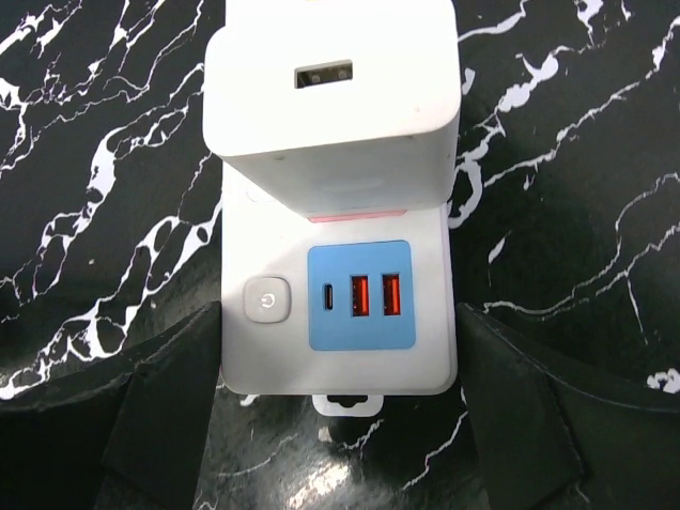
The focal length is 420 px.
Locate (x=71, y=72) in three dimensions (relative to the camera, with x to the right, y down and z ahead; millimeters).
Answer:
(-136, -93, 213)

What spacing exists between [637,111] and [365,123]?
129 mm

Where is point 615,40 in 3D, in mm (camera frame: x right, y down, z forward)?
(105, -82, 157)

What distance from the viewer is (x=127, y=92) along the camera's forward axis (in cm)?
20.3

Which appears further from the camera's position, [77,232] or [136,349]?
[77,232]

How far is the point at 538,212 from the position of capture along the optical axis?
0.15 metres

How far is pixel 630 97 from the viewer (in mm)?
153

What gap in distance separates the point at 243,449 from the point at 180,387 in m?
0.07

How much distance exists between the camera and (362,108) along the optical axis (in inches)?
3.23

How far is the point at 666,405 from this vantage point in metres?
0.06

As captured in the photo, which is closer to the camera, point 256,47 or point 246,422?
point 256,47

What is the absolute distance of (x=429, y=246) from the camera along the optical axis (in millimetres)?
126

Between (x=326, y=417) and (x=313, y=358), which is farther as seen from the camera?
(x=326, y=417)

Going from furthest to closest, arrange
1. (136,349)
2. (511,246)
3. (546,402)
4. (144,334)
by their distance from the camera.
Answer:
(144,334), (511,246), (136,349), (546,402)

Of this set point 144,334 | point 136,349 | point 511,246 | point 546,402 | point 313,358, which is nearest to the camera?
point 546,402

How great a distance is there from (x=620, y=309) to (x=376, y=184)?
103 millimetres

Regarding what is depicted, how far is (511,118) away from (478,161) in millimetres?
21

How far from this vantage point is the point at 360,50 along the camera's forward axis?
0.275 feet

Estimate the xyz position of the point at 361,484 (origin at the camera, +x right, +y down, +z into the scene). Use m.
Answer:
(0.008, 0.085, 0.153)

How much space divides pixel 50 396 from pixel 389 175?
0.262 ft

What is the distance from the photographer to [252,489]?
161 mm

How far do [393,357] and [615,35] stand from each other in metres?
0.15

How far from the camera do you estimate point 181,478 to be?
0.11 m
